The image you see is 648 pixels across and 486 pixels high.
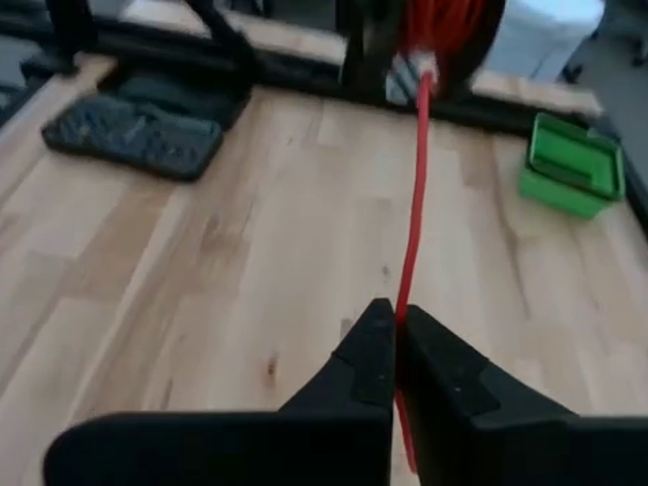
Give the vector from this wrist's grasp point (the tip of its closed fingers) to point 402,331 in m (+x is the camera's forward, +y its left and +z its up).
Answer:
(-0.020, 0.002, 0.001)

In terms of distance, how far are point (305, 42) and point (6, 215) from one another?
0.459 metres

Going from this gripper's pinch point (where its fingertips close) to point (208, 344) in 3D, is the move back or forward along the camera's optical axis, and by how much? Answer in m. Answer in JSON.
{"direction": "forward", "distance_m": 0.236}

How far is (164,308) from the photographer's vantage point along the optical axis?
35.9cm

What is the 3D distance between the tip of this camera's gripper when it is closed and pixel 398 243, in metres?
0.335

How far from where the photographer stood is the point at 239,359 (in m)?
0.339

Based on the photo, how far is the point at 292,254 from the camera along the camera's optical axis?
1.348 feet

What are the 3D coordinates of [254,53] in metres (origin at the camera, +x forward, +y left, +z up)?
(0.554, 0.086, 0.237)

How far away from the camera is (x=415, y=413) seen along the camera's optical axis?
0.274 feet

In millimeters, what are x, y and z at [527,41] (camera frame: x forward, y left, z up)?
(1452, -699, 694)

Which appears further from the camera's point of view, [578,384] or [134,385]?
[578,384]

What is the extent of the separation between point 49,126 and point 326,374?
0.489 metres

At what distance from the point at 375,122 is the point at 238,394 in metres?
0.386

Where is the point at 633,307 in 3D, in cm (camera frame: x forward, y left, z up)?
(42.4, -31.8, -6.6)

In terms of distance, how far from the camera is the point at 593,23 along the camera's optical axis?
143.4 centimetres

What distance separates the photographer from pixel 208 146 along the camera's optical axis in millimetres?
464

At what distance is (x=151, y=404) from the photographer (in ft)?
1.021

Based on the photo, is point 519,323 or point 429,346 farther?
point 519,323

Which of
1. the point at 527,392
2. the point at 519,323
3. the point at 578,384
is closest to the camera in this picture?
the point at 527,392

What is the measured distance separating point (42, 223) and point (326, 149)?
29.0 centimetres

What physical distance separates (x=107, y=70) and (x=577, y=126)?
0.636 m

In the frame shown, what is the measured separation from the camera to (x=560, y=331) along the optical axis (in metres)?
0.393

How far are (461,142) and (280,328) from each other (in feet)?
1.184

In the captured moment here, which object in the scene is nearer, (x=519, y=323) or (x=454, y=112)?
(x=519, y=323)

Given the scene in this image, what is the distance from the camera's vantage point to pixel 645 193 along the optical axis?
525 millimetres

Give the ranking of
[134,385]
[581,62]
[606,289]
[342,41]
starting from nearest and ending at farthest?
[134,385] → [606,289] → [342,41] → [581,62]

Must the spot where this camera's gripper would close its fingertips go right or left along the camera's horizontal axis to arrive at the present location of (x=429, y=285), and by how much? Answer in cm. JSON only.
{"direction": "right", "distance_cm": 8.2}
